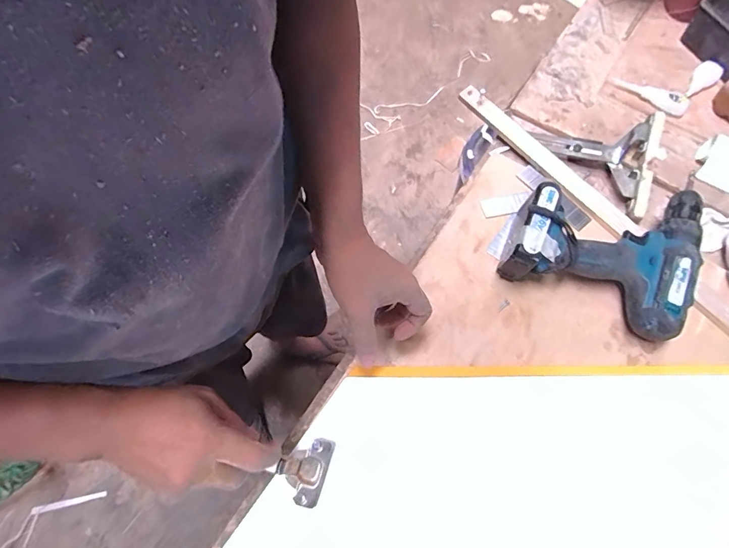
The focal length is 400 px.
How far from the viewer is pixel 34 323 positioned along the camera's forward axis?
0.734ft

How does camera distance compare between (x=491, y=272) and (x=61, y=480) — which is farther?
(x=61, y=480)

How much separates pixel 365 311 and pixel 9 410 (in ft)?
0.902

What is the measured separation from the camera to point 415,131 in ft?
5.521

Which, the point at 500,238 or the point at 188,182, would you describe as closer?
the point at 188,182

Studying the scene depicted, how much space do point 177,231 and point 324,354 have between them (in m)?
1.051

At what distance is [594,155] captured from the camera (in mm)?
575

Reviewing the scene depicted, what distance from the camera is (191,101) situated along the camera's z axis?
0.605 ft

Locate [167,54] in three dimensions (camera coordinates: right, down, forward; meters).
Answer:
(-0.079, -0.088, 0.163)

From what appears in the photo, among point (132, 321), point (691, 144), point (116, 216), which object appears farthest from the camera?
point (691, 144)

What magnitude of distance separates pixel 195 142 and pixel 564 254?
41.8cm

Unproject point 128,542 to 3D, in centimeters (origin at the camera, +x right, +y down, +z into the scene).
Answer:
(-64.1, 72.8, 110.0)

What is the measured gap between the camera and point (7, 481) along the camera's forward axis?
94.6cm

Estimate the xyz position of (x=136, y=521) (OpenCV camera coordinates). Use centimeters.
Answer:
(-63.0, 68.3, 111.7)

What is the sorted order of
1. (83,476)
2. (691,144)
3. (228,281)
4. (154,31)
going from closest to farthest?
(154,31) → (228,281) → (691,144) → (83,476)

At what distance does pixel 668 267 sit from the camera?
1.504 ft

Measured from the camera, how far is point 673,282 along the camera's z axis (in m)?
0.451

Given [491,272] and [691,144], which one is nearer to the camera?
[491,272]

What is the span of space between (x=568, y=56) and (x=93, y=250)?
753 millimetres

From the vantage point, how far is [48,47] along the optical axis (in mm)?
138

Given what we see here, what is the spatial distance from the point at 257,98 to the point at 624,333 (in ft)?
1.603

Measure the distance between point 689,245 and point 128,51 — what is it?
554 millimetres

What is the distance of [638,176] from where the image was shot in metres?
0.550
